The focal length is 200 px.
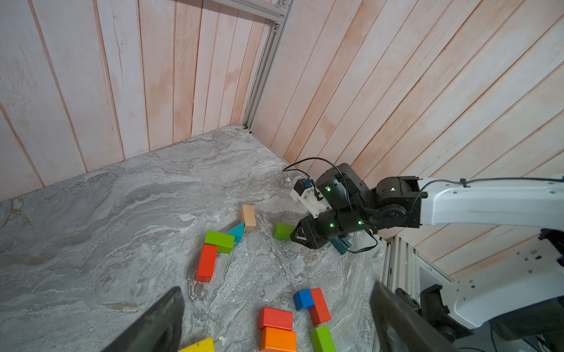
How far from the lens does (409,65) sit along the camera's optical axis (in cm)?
54.1

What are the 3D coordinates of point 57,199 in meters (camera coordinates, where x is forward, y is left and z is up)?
(0.379, 0.423, -0.034)

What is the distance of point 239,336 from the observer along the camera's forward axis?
0.354 meters

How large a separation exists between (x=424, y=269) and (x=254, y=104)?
83.4 centimetres

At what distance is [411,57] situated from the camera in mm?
533

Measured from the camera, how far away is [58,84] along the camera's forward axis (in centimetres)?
32.3

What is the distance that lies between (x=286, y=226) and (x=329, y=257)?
148 mm

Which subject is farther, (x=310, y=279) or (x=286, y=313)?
(x=310, y=279)

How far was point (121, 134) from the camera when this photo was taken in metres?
0.449

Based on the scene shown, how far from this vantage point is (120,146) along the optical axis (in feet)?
1.525

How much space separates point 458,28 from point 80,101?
0.826 m

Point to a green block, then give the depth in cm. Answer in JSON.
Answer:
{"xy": [282, 230], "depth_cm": 51.4}

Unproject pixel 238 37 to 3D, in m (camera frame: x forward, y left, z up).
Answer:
(0.567, 0.111, 0.385)

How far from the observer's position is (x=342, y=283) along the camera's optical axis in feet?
1.674

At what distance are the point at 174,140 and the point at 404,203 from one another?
1.964ft

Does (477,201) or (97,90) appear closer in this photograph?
(477,201)

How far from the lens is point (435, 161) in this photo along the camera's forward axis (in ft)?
1.960

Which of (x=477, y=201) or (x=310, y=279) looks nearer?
(x=477, y=201)
